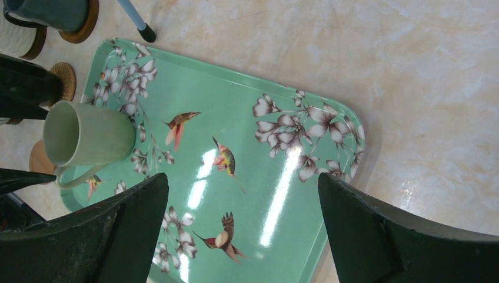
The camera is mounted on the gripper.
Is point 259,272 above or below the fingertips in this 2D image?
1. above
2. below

2. below

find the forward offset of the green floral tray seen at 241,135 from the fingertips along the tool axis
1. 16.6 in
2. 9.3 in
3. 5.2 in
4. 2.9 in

3. 5.2 in

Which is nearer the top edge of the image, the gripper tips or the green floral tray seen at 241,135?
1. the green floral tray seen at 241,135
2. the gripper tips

1. the green floral tray seen at 241,135

